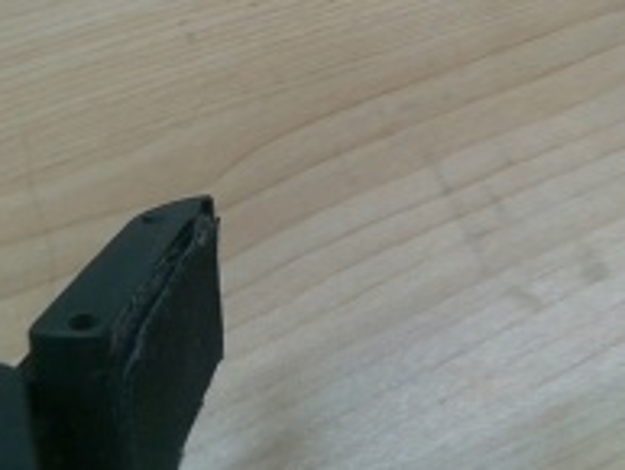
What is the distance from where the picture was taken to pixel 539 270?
0.474 ft

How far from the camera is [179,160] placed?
16.6 cm

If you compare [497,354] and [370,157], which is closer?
[497,354]

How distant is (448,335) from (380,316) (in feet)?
0.047

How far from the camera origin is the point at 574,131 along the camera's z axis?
0.520 ft

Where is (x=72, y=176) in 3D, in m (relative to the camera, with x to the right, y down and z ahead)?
(-0.055, -0.014, 0.167)

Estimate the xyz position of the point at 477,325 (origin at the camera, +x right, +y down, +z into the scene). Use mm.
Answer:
(34, 18, 141)

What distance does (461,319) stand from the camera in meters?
0.142

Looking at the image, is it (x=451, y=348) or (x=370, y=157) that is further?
(x=370, y=157)

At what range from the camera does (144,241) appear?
0.087 meters

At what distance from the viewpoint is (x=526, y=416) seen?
13.2cm

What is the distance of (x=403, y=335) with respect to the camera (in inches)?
5.58

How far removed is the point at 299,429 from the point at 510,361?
0.043 metres

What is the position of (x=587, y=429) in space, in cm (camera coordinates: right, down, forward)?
(5.2, 3.7, 12.9)

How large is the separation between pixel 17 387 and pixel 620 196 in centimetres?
12.7

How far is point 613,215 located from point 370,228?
5.3 cm

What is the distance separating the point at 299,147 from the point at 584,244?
6.7 cm

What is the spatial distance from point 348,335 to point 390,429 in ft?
0.067

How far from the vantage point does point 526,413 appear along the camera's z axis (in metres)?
0.132

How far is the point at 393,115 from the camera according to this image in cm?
16.6

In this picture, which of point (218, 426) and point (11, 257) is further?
point (11, 257)
